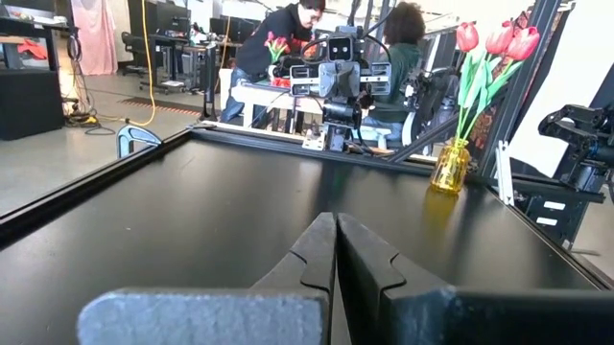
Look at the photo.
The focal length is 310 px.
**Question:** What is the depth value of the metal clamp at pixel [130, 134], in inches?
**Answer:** Around 24.8 in.

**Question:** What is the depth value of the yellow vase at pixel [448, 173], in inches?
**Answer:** Around 25.3 in.

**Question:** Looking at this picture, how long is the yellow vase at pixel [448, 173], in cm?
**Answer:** Around 11.0 cm.

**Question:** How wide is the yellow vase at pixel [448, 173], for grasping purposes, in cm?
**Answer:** Around 5.8 cm.

